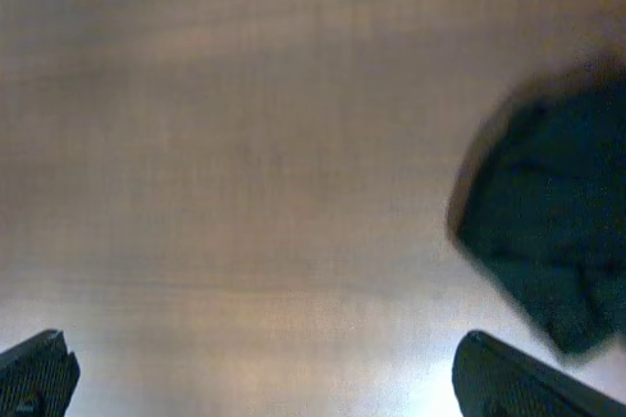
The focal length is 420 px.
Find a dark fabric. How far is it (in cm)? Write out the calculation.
Position in the image: (569, 221)
Endpoints: (566, 99), (566, 352)
Apparent span = 352 - 99 = 253 px
True span ≈ 22.9 cm
Distance from the camera = focal length · true span / apparent span = 420 · 22.9 / 253 = 38.0 cm
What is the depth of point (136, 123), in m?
0.477
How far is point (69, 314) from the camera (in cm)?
47.5
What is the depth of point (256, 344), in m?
0.437
